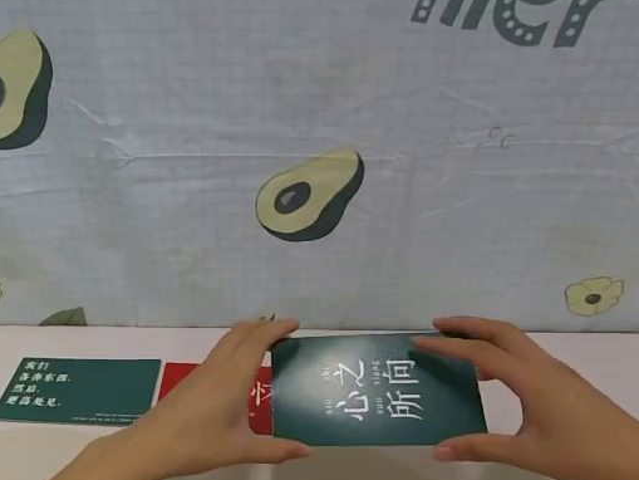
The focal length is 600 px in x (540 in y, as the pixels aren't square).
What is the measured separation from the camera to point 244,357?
390mm

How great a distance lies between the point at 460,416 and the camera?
1.386 feet

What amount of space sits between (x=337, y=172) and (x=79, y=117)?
22.3 centimetres

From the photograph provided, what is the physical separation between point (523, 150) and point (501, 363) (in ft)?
0.745

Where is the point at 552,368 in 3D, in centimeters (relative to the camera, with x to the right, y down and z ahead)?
(14.3, 9.1, 40.0)

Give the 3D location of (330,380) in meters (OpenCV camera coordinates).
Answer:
(0.008, 0.113, 0.431)

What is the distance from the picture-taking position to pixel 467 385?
43.5 cm

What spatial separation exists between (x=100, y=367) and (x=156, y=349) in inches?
2.31

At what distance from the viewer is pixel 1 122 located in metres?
0.476

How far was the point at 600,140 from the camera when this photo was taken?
1.825ft

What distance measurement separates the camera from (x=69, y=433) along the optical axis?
1.507ft

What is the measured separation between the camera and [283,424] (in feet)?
1.351

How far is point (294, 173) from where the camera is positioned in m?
0.545

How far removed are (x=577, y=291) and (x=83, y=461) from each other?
0.500 m

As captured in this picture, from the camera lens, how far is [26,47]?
1.496 feet

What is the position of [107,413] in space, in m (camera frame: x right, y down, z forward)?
(-0.185, 0.169, 0.493)
